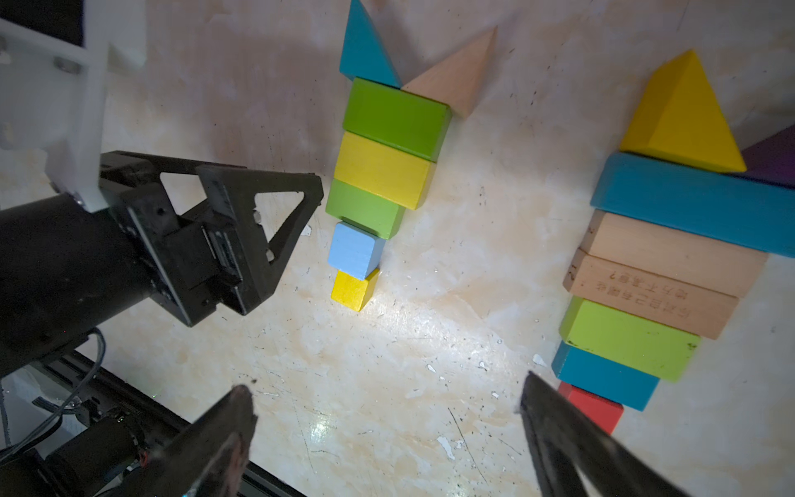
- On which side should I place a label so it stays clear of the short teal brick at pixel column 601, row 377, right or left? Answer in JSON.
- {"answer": "left"}
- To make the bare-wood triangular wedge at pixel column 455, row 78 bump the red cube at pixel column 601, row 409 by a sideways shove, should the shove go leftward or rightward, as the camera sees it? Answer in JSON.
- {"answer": "rightward"}
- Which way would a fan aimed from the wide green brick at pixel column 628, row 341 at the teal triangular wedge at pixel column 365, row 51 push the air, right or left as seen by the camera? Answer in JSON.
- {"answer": "left"}
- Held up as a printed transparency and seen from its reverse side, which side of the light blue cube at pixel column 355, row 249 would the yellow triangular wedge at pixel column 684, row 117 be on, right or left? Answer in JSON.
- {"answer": "left"}
